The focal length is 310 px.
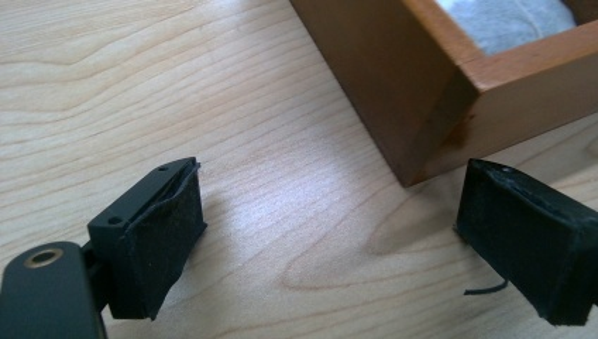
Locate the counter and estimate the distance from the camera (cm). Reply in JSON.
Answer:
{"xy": [177, 85], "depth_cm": 12.4}

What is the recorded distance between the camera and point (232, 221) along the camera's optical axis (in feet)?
0.330

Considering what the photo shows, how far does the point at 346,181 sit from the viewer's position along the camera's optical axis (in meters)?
0.106

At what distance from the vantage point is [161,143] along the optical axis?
0.371 ft

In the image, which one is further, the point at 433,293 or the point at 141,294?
the point at 433,293

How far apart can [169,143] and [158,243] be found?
0.054 metres

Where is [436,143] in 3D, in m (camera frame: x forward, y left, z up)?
(0.077, -0.035, 0.007)

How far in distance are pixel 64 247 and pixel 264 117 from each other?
75mm

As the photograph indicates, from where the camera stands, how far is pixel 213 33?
5.39 inches

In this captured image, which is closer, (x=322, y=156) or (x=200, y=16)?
(x=322, y=156)

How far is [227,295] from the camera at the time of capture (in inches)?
3.58

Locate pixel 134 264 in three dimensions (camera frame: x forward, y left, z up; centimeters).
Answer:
(6.1, 3.3, -1.9)

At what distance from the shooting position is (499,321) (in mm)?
87

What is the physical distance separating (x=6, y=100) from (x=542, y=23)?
19.0 centimetres

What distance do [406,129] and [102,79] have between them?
0.122 meters

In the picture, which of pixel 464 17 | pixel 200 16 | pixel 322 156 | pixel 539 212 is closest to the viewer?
pixel 539 212

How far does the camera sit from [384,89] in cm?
9.2

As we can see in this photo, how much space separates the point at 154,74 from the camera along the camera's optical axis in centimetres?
12.7
